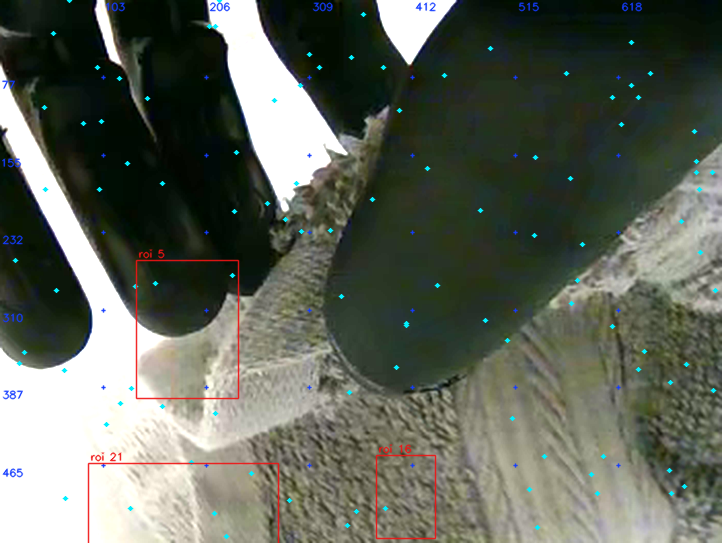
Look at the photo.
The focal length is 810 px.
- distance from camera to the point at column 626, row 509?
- 16.9 centimetres.
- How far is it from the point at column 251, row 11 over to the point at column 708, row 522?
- 70.7 centimetres.
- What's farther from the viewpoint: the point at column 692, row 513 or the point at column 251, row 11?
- The point at column 251, row 11.
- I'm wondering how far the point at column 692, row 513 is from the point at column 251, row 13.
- 70.5 centimetres.
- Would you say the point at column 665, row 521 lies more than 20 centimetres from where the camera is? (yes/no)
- No.
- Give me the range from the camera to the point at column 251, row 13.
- 78.7 centimetres.
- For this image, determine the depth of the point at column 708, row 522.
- 17.2 centimetres.
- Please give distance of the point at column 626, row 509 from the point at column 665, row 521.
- 0.9 centimetres.
